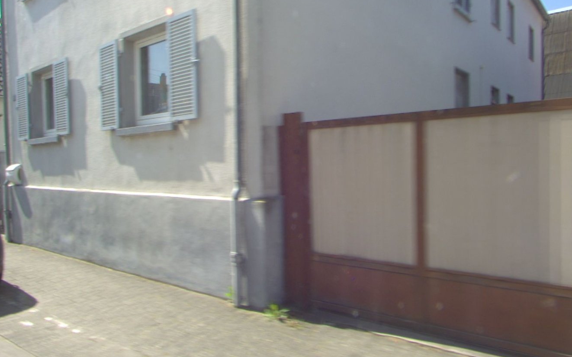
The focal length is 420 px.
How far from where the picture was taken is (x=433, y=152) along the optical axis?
3.53 m

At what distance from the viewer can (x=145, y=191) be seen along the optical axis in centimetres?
565

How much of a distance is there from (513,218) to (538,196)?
23cm

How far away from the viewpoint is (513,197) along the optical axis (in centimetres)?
321

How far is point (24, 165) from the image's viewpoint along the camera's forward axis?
8.34 metres

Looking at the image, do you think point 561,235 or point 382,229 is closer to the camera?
point 561,235

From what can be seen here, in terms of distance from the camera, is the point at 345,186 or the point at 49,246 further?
the point at 49,246

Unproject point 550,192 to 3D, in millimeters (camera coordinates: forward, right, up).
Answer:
(3056, 1884, -100)

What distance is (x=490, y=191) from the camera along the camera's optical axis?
10.9ft

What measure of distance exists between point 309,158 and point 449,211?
1.42 m

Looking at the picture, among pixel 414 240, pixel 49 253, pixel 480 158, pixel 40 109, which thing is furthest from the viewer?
pixel 40 109

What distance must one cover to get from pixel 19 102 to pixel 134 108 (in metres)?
3.76

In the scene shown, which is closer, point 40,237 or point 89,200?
point 89,200

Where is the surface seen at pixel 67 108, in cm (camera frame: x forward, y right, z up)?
(686, -356, 109)

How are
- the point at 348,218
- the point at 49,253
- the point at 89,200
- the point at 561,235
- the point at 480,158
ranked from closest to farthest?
the point at 561,235
the point at 480,158
the point at 348,218
the point at 89,200
the point at 49,253

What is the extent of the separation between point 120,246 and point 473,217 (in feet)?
15.3

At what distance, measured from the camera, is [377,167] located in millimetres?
3853

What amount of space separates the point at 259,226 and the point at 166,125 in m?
2.16

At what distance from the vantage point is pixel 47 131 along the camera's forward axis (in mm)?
8014

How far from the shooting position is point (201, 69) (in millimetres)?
4828

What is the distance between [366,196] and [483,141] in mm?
1092

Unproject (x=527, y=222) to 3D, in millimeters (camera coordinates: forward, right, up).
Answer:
(3161, 1784, -311)

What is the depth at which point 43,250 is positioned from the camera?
767 centimetres
